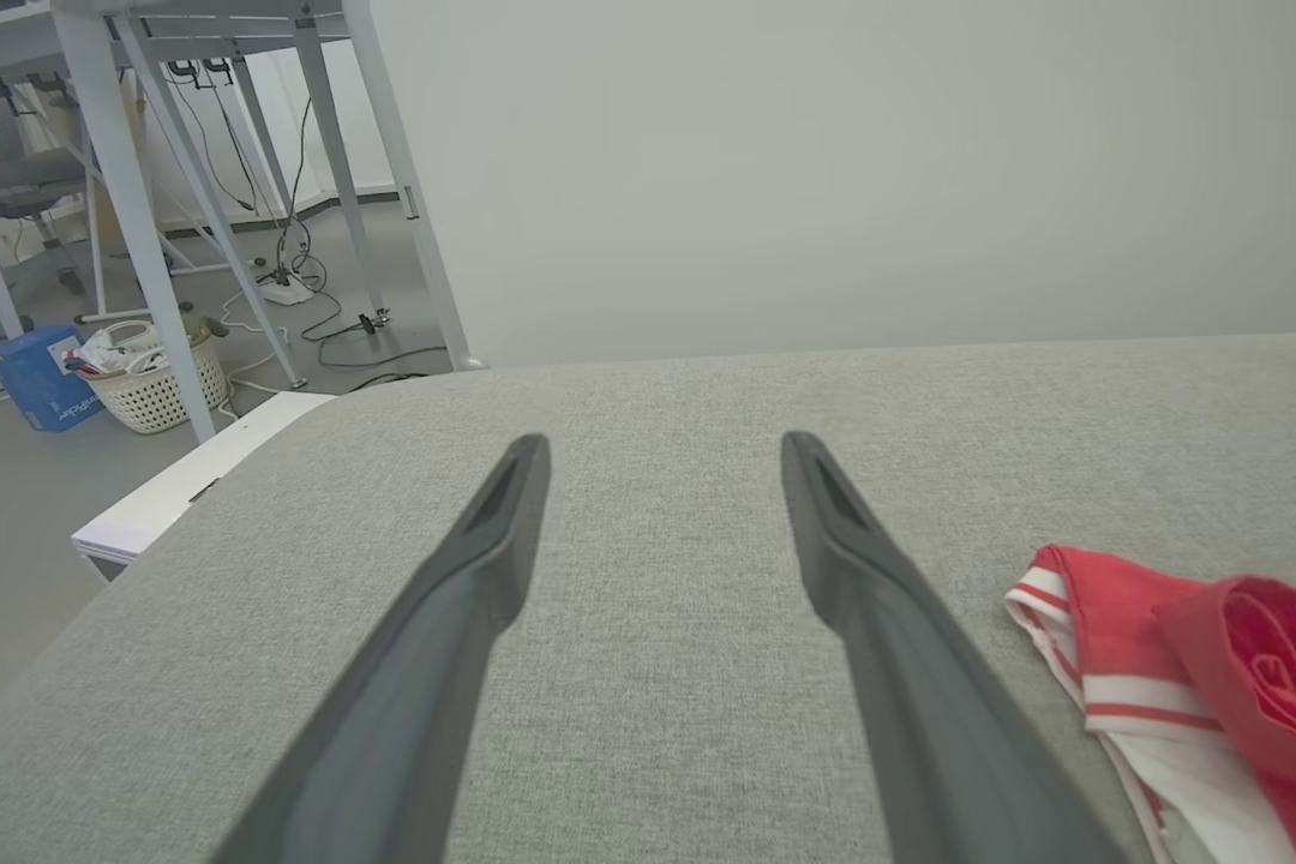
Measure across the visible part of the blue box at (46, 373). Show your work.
Real span: about 22.7 cm
Edge pixels: (25, 333), (74, 425)
Span in the image = sqrt((74 - 25)^2 + (425 - 333)^2) = 104 px
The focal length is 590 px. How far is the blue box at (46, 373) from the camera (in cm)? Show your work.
Distance = focal length * real span / span in the image = 590 * 22.7 / 104 = 128.8 cm
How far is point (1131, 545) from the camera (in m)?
0.235
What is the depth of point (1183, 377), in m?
0.341
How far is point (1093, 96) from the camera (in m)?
0.486
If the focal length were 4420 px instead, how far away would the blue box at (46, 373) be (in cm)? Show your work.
Distance = focal length * real span / span in the image = 4420 * 22.7 / 104 = 964.8 cm
